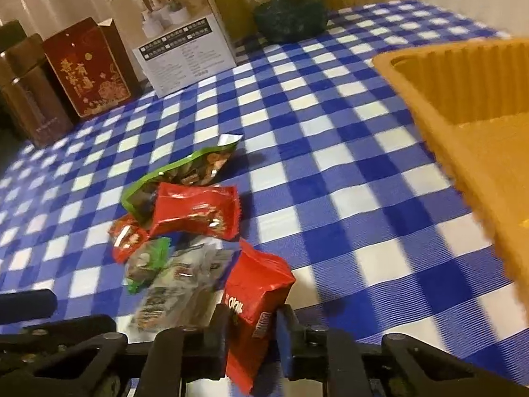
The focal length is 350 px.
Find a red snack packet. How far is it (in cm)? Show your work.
Position in the image: (210, 211)
Endpoints: (155, 209), (239, 215)
Span in pixels = sqrt((239 - 155)**2 + (215 - 209)**2) = 84 px
Real span ~ 6.1 cm
Distance from the camera = focal length * real span / span in pixels = 350 * 6.1 / 84 = 25.4 cm
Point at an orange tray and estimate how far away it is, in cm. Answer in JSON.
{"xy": [527, 122], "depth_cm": 22.4}
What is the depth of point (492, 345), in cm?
13.4
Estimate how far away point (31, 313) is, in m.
0.177
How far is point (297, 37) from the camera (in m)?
0.487
